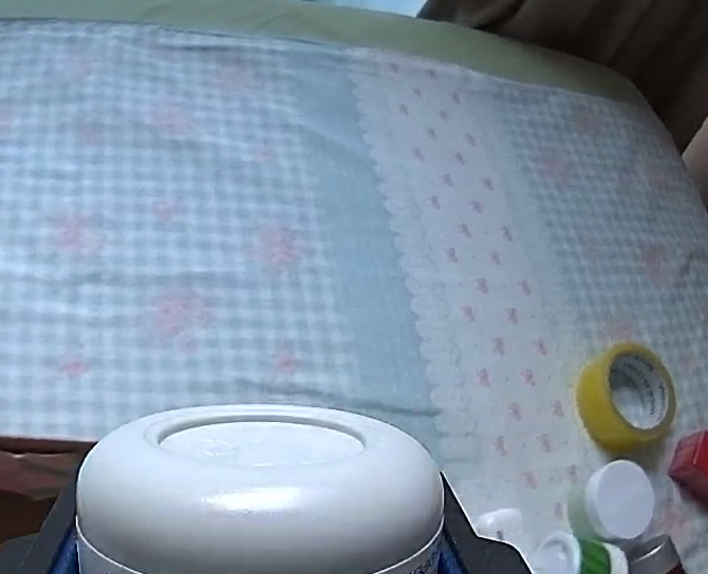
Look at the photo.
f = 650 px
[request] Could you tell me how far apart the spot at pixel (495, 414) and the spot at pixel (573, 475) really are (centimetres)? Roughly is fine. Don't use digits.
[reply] nine centimetres
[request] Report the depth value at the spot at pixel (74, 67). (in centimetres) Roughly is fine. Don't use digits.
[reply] fifty-eight centimetres
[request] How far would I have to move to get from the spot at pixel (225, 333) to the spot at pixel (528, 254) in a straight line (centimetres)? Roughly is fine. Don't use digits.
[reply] thirty-two centimetres
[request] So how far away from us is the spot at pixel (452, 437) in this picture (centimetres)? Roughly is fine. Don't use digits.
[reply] fifty-one centimetres
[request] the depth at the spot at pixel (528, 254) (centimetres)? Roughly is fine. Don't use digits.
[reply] sixty-three centimetres
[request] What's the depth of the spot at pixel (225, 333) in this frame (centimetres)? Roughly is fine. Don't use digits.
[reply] forty-nine centimetres
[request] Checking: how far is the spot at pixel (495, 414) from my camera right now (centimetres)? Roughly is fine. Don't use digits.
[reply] fifty-three centimetres
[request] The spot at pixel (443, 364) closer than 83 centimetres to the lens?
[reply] yes
